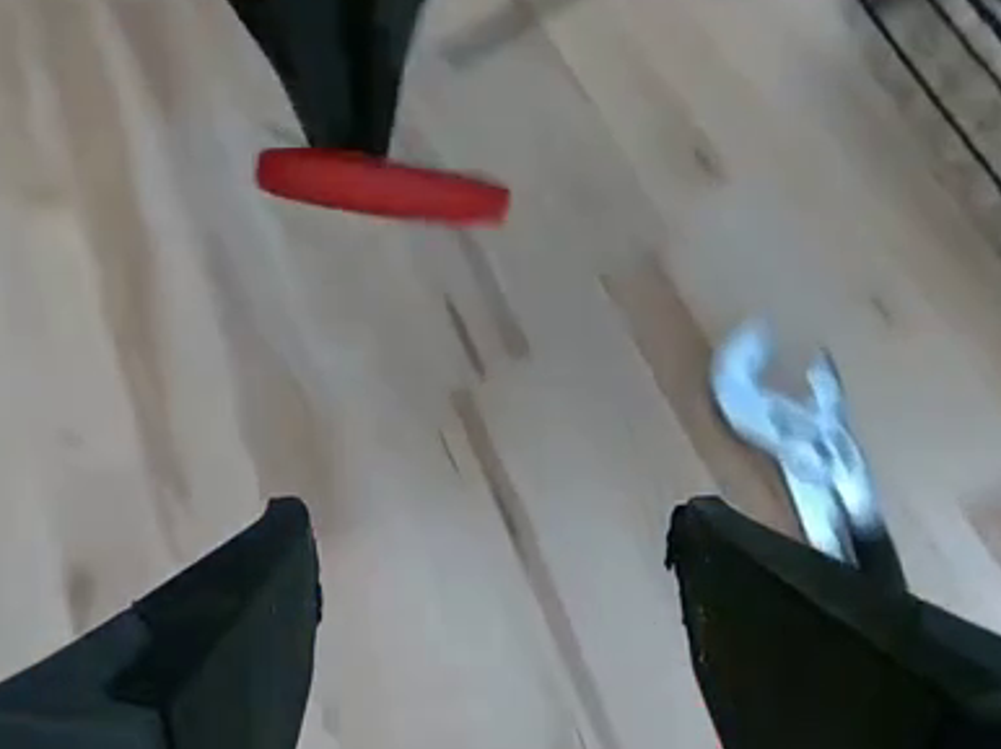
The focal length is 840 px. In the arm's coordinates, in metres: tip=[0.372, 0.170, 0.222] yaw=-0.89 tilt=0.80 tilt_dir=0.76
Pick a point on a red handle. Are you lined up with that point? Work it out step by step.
Red handle: pixel (343, 180)
Spot straight below the gripper: (495, 692)
Error right in the image: about -0.037 m
Error up in the image: about 0.113 m
Image right, in the arm's axes = (cos(yaw), sin(yaw)) = (cos(-0.89), sin(-0.89)) = (0.629, -0.777)
Image up, in the arm's axes = (-sin(yaw), cos(yaw)) = (0.777, 0.629)
Move = error right * image right + error up * image up = -0.037 * (0.629, -0.777) + 0.113 * (0.777, 0.629) = (0.065, 0.100) m
Target = tip + move = (0.372, 0.170) + (0.065, 0.100) = (0.437, 0.270) m
Length of the move = sqrt(0.065^2 + 0.100^2) = 0.119 m
Lined up (within 0.02 m)? 0.119 >= 0.02, so no
